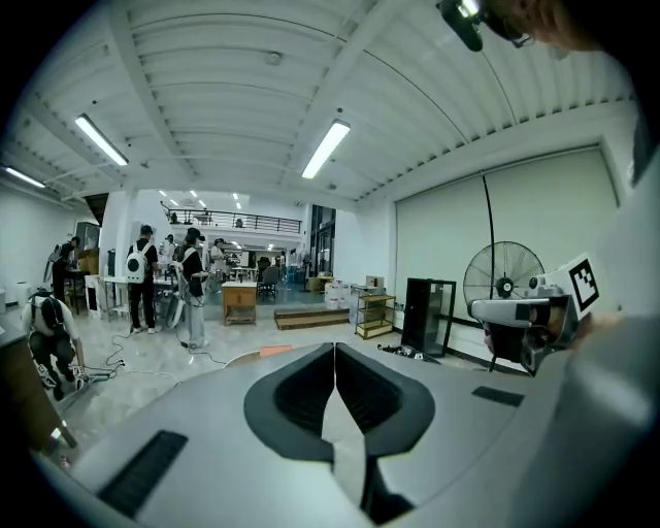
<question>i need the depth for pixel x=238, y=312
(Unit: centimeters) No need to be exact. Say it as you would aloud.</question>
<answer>two hundred eighty centimetres</answer>
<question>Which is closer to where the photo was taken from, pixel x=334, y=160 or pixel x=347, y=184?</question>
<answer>pixel x=334, y=160</answer>
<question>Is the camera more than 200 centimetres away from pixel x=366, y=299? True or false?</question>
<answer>true</answer>
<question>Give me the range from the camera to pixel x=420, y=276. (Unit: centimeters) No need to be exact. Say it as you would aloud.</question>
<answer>two hundred fifty-two centimetres</answer>
